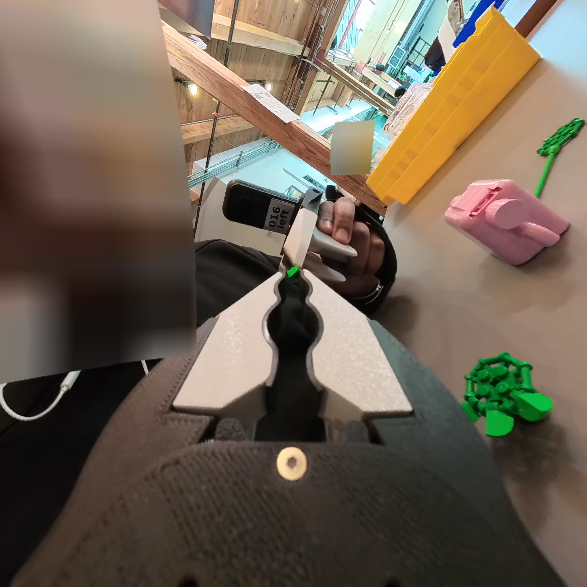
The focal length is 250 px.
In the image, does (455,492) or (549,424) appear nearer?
(455,492)

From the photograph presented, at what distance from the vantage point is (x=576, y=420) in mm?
93

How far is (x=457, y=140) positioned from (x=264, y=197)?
40.2cm

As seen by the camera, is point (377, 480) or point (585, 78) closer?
point (377, 480)

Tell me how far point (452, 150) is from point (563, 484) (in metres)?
0.534

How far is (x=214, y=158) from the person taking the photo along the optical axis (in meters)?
4.395

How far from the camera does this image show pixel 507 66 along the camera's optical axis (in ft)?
1.198

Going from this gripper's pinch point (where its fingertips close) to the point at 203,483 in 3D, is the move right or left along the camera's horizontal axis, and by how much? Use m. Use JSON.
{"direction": "left", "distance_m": 0.017}

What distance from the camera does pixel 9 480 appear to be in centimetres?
17.0

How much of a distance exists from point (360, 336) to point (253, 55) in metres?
5.354

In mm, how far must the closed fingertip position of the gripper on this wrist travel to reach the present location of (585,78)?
330

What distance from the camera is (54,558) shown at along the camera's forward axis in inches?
1.63

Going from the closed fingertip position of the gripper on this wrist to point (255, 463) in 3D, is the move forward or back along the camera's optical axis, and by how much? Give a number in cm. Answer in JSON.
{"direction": "back", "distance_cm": 10.3}

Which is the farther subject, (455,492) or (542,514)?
(542,514)

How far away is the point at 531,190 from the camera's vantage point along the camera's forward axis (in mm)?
196

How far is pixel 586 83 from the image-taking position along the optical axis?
8.61 inches

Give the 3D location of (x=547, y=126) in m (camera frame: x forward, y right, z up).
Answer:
(0.232, 0.239, 0.157)

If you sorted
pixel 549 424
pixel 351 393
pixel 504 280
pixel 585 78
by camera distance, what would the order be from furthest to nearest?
pixel 585 78
pixel 504 280
pixel 549 424
pixel 351 393

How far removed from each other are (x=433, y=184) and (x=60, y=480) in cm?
60.5

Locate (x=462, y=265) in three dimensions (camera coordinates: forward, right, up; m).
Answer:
(0.218, 0.150, 0.025)

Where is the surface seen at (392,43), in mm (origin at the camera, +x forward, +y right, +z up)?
(4769, 1921, 4840)

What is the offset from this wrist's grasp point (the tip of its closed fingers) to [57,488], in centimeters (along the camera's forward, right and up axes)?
(2.2, -16.7, -15.3)

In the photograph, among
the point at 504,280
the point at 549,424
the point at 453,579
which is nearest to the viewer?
the point at 453,579

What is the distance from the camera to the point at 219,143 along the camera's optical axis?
4364 millimetres

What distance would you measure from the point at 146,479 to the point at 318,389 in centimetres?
4.3

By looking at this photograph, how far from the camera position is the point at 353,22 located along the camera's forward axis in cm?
466.5

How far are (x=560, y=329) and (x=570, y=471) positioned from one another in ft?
0.203
